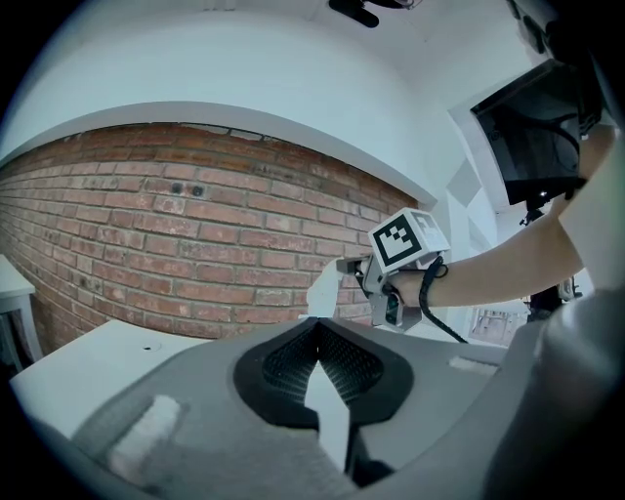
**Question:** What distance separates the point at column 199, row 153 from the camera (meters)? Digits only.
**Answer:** 0.352

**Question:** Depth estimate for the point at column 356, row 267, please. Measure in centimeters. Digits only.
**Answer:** 23.6

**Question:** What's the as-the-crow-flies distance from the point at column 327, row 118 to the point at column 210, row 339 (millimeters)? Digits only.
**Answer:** 767

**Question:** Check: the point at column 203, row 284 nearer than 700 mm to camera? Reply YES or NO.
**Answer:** YES

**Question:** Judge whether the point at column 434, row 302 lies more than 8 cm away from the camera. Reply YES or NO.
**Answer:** YES

